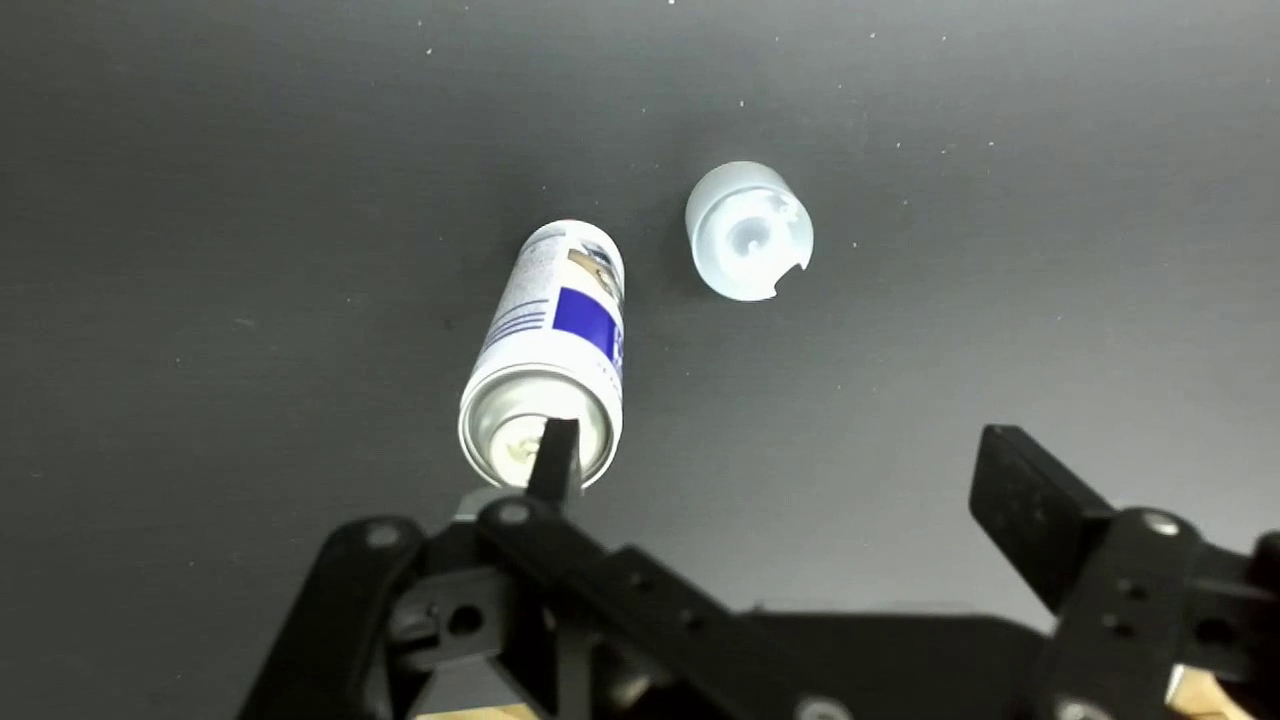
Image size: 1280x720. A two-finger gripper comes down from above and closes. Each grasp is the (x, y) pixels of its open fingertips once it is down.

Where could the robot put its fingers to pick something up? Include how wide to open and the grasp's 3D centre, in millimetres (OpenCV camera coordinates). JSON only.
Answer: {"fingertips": [[675, 258], [816, 190]], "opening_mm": 81, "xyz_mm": [53, -73, 386]}

